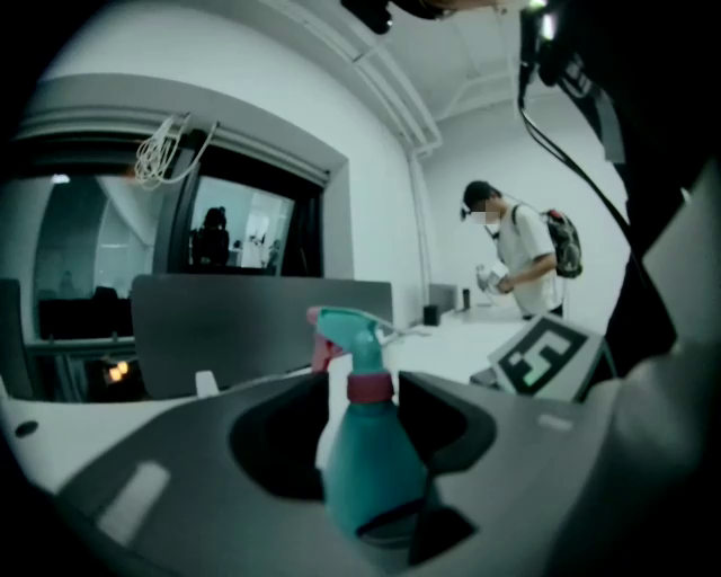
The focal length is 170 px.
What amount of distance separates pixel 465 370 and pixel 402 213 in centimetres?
135.1

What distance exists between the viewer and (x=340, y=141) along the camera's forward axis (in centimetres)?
82.1

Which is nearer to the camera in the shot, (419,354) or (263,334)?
(263,334)

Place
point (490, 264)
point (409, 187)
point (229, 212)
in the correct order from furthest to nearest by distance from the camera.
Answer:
point (409, 187), point (490, 264), point (229, 212)

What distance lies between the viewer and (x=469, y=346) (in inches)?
20.12

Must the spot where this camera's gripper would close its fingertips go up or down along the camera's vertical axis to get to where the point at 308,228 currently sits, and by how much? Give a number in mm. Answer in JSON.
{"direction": "up", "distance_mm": 435}

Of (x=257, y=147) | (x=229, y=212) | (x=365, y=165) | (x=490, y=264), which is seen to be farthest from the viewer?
(x=490, y=264)

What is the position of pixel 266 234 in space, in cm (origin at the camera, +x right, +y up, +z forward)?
(-68.3, 38.2, 108.8)

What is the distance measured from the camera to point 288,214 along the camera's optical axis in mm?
1163

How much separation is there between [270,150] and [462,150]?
2.142 meters

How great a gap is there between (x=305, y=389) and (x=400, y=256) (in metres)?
1.270

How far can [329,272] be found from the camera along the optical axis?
3.102 ft

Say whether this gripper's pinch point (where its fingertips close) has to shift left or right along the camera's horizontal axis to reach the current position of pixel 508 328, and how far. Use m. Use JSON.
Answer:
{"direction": "right", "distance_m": 0.677}

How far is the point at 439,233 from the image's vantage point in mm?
1823

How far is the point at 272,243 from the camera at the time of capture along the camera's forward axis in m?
1.125

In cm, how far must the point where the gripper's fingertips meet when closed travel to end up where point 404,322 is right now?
120.1

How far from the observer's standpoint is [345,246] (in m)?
0.862

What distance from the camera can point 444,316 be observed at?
1.175 m

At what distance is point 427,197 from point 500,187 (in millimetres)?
838

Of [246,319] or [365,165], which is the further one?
[365,165]

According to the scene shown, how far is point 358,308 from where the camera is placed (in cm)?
57.0

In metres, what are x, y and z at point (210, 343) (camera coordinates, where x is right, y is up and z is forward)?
(-0.304, -0.110, 0.264)

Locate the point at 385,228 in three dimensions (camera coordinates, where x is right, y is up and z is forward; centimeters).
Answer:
(16.3, 41.5, 112.1)

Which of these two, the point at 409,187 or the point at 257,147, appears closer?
the point at 257,147

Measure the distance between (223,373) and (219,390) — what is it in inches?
1.72

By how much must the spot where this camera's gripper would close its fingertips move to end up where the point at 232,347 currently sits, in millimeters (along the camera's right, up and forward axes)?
(-280, -72, 186)

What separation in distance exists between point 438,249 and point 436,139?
1.336 m
